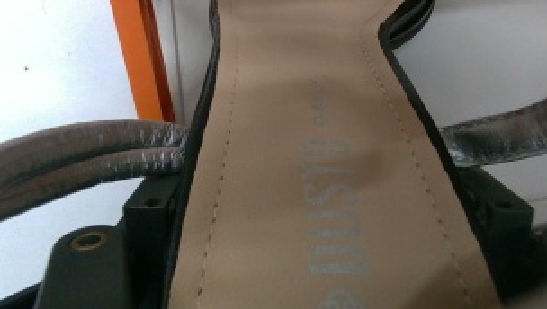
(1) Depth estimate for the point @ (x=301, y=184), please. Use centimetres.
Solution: 7.5 cm
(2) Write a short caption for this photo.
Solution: A close-up of a tan, stitched sandal insole with shiny straps on either side, seen between dark gripper parts.
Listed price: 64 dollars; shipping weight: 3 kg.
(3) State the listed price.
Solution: 64 dollars
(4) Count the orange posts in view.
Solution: There is one orange post.
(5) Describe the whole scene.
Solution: A tan insole with a dark edge, stitched lines and faded grey lettering fills the middle of the view, with shiny metallic-looking straps to its left and right. Dark gripper parts sit near the lower sides. Behind it are pale surfaces and an orange post at the upper left.
